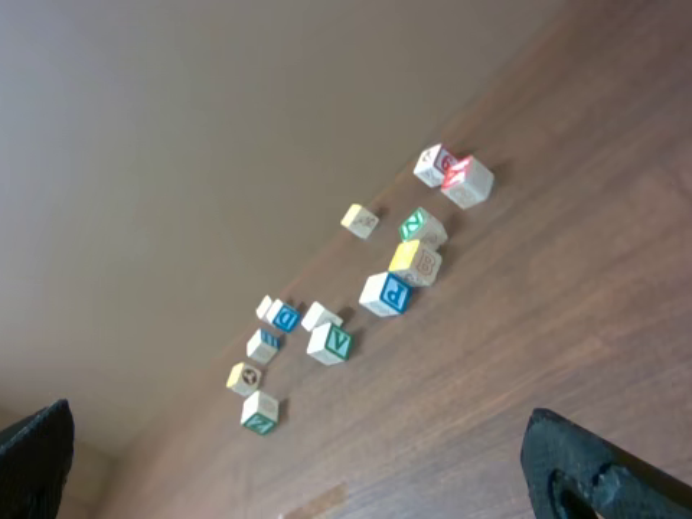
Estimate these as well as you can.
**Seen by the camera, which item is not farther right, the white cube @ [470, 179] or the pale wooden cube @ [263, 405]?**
the pale wooden cube

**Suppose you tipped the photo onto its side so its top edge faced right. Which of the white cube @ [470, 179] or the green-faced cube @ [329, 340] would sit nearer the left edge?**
the green-faced cube

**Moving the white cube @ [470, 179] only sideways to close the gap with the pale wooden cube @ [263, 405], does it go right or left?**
left

